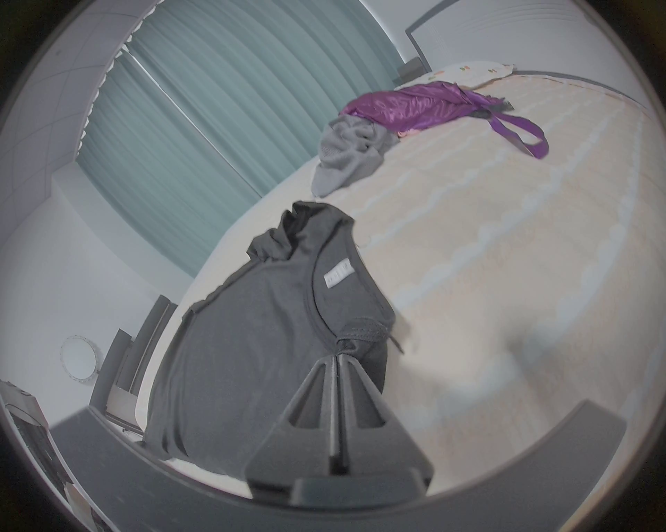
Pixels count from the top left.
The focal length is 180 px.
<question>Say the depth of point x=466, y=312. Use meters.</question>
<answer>0.092 m</answer>
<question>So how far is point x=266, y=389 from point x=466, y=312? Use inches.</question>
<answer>6.8 in</answer>
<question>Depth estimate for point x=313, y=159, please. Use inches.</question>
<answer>41.9 in</answer>
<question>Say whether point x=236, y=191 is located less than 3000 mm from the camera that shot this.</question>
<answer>yes</answer>
